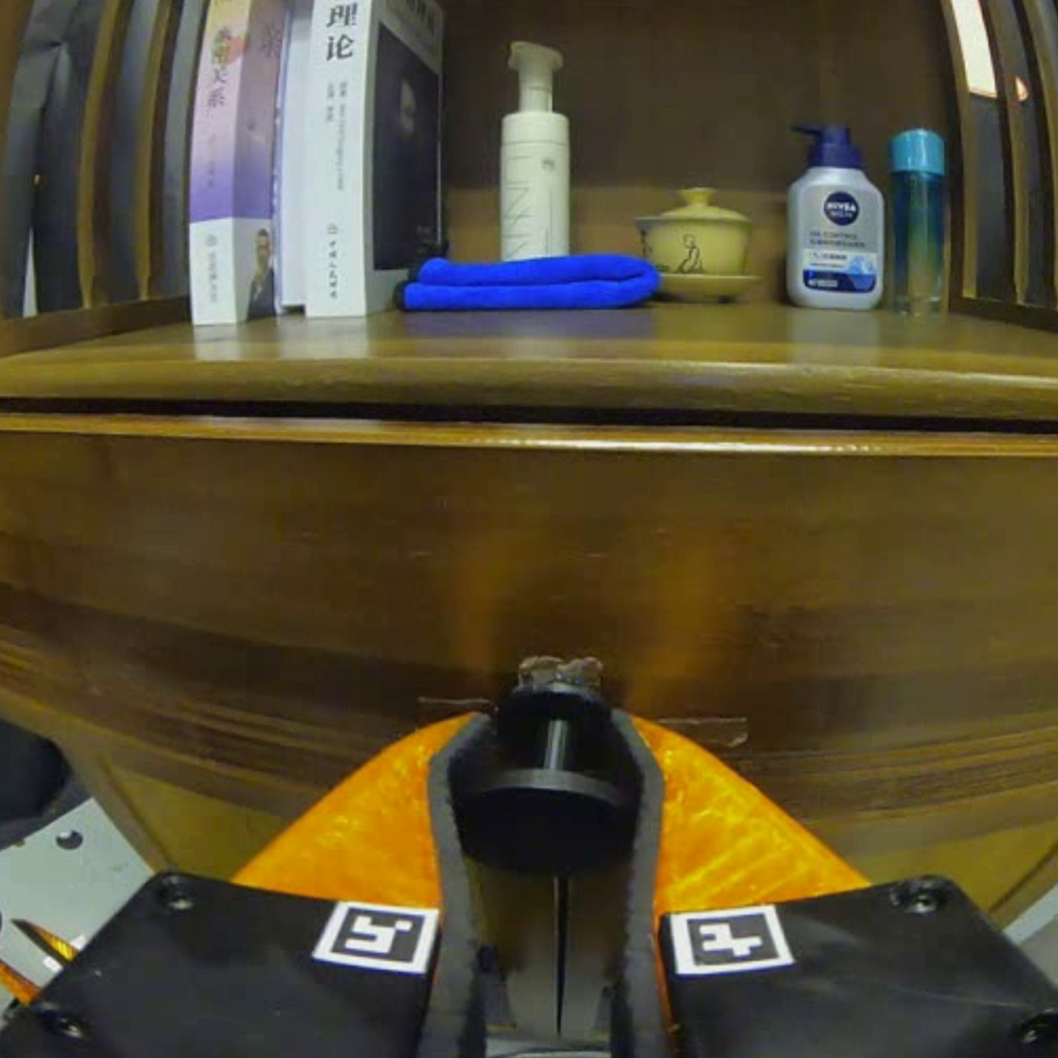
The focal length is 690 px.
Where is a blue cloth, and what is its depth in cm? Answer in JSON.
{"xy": [574, 283], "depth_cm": 35.2}
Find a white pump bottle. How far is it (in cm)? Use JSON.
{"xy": [536, 129], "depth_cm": 37.6}
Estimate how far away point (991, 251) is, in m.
0.412
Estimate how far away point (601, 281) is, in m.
0.355
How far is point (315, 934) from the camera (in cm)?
6.1
